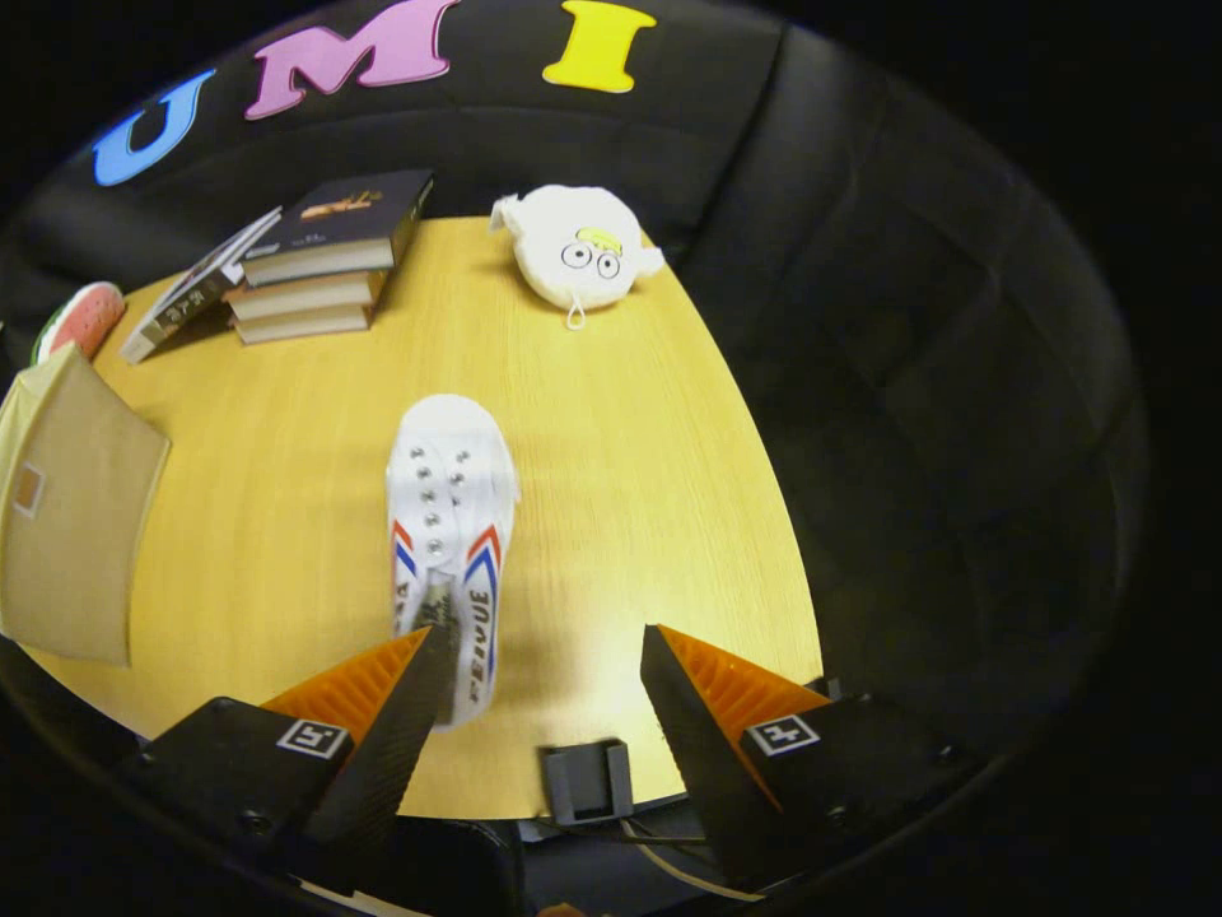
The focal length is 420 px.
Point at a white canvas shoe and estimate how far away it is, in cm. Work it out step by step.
Position in the image: (451, 510)
Edge pixels: (392, 566), (504, 559)
Apparent span = √((504 - 392)² + (566 - 559)²) = 112 px
Physical span ≈ 6.9 cm
Distance = focal length · physical span / apparent span = 420 · 6.9 / 112 = 25.9 cm
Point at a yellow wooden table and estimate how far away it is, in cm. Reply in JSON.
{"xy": [642, 510], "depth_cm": 31.7}
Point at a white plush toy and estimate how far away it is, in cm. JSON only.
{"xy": [581, 251], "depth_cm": 35.8}
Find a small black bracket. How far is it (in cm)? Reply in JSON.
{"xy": [588, 780], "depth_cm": 19.7}
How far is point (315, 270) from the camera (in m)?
0.311
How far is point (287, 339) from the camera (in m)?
0.383
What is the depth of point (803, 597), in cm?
28.8
